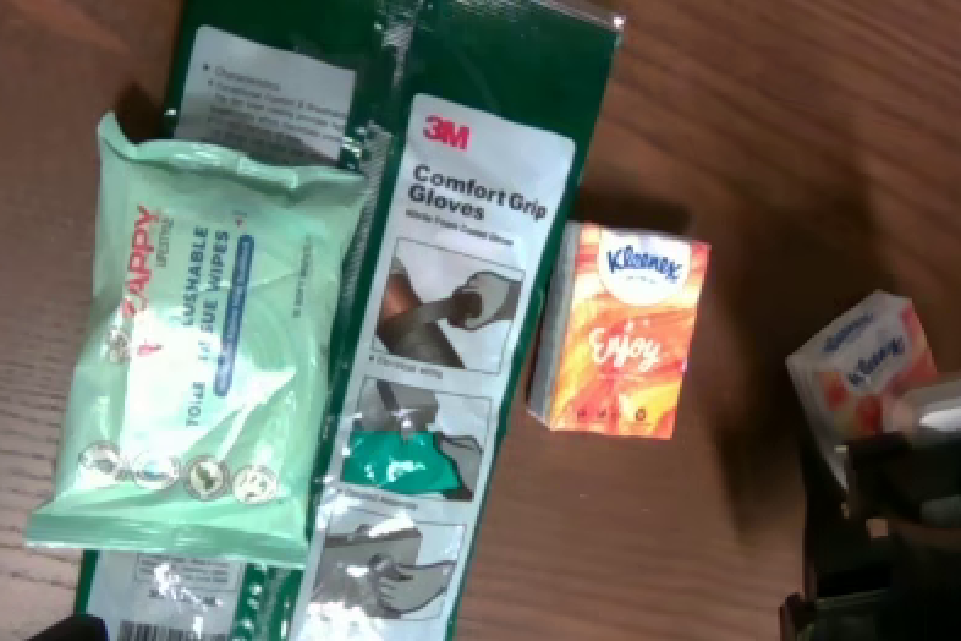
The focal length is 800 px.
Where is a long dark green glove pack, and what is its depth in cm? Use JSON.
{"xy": [380, 62], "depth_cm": 25.0}
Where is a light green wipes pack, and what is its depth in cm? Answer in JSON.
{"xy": [223, 233], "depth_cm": 22.6}
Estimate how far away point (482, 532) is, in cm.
31.2
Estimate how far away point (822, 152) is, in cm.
31.7
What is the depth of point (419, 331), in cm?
26.6
